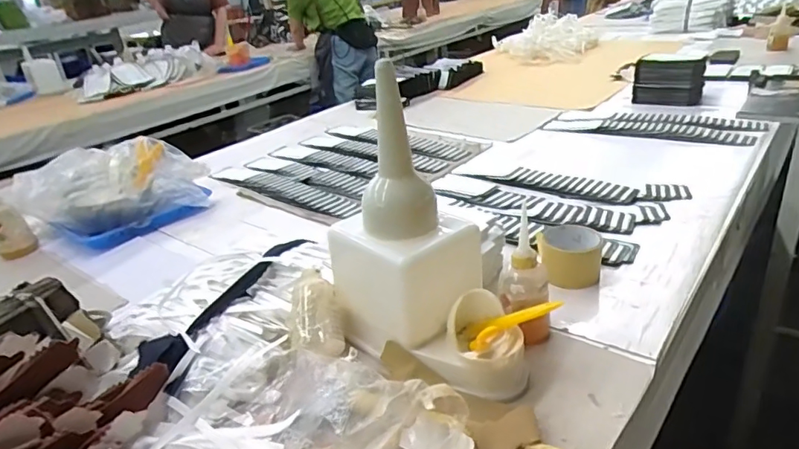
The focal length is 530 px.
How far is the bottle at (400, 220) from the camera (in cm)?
61.8
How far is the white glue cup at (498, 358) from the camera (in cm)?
59.2
